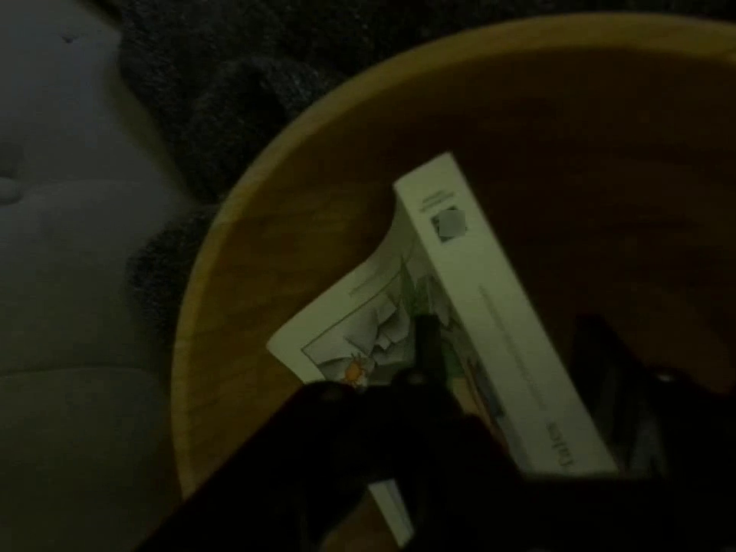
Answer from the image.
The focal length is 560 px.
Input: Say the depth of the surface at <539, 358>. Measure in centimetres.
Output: 14.5 cm
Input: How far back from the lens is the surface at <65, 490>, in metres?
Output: 0.245 m
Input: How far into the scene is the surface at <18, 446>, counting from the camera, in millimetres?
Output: 248 mm
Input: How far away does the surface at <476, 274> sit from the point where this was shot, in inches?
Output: 6.0 in
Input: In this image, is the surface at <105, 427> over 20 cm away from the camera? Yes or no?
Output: yes
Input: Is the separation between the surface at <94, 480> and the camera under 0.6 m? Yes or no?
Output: yes
